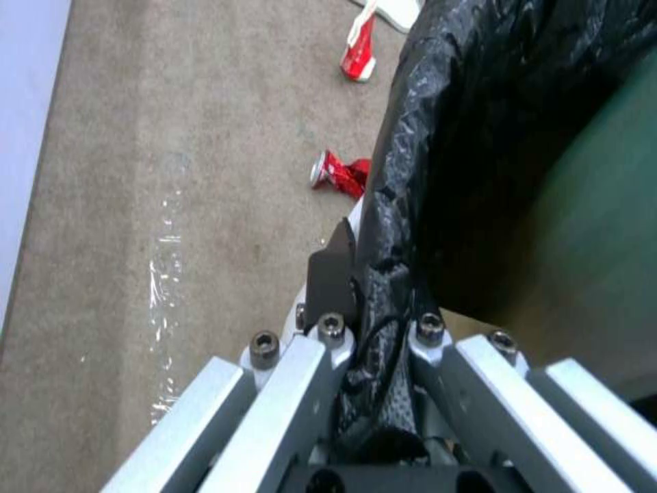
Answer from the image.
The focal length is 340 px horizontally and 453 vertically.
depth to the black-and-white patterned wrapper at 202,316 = Not found
depth at the red wrapper at 338,172 = 59.8cm
the surface at 192,131 depth (from camera) = 62.7cm
